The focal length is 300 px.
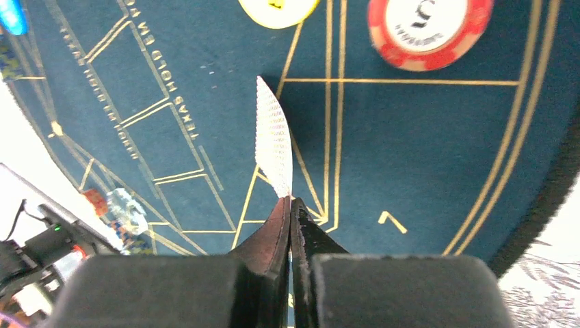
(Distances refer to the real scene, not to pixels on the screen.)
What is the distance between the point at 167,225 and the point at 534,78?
336 millimetres

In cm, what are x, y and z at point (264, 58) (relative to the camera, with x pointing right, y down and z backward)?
(-1.6, -6.2, -16.8)

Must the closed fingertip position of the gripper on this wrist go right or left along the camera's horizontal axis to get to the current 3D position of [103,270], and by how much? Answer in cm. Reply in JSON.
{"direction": "left", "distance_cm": 2.0}

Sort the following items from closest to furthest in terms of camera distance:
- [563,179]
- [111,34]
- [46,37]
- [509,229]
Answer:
[563,179], [509,229], [111,34], [46,37]

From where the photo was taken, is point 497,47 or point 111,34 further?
point 111,34

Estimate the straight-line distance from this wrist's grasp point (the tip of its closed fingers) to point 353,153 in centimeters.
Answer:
4.6

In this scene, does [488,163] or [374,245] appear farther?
[374,245]

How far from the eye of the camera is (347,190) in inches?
7.03

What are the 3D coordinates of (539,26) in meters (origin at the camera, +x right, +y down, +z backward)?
(0.086, -0.049, -0.103)

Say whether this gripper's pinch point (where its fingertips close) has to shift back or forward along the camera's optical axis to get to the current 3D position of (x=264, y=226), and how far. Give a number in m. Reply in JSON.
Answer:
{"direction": "back", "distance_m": 0.047}

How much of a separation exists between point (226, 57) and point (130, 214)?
10.35 inches

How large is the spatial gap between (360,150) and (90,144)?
0.329 metres

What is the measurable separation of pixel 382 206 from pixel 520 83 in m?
0.088

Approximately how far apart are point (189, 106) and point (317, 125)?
0.107 meters

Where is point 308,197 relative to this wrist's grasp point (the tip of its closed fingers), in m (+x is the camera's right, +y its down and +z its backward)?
(0.011, 0.002, -0.048)

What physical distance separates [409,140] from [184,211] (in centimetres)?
23.2

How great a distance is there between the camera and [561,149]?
0.377 ft

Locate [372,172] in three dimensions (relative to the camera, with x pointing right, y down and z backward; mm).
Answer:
(44, 3, -164)

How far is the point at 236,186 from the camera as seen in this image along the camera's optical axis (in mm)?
233

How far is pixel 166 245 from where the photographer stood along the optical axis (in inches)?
14.10

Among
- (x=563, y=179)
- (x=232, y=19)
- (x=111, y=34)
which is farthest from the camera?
(x=111, y=34)

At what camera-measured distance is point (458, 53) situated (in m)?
0.105

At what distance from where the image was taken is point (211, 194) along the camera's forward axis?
256 millimetres

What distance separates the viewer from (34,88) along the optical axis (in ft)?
1.172

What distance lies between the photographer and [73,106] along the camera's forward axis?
324mm

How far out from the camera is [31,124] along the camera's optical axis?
420 mm

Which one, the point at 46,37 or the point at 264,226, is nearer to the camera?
the point at 264,226
